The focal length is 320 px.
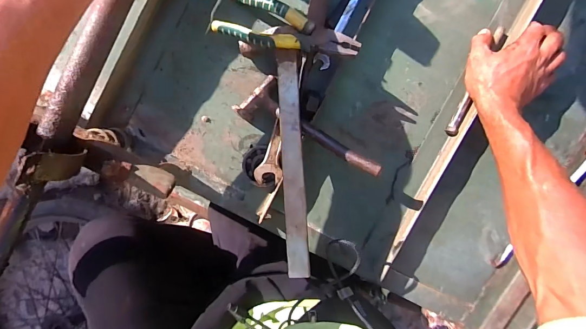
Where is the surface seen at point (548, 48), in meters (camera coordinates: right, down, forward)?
(0.336, -0.153, 0.425)

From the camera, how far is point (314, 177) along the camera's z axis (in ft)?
1.608

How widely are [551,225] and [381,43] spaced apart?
30.7 cm

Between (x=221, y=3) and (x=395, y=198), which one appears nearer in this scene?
(x=221, y=3)

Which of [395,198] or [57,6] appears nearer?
[57,6]

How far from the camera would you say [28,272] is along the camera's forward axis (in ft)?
3.076

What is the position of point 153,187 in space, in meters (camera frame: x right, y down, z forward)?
(-0.165, 0.027, 0.383)

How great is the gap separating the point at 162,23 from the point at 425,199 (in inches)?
17.60

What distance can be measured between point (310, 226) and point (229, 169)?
153 millimetres

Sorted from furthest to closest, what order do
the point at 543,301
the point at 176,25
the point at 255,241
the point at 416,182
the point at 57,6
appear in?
the point at 255,241 > the point at 416,182 > the point at 176,25 > the point at 543,301 > the point at 57,6

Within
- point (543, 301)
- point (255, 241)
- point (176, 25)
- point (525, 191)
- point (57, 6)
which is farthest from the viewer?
point (255, 241)

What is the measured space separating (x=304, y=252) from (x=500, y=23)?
43.0 centimetres

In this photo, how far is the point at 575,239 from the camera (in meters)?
0.299

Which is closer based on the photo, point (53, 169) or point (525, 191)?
point (53, 169)

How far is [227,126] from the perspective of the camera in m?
0.475

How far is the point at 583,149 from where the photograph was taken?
501mm

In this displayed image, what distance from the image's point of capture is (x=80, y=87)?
331 millimetres

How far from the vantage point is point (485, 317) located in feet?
1.788

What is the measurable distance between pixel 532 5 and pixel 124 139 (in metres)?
0.600

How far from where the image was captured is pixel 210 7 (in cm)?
44.8

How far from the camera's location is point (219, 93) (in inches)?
18.42

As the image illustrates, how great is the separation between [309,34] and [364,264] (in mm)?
351

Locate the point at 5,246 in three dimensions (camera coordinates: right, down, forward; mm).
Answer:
(-318, 91, 357)
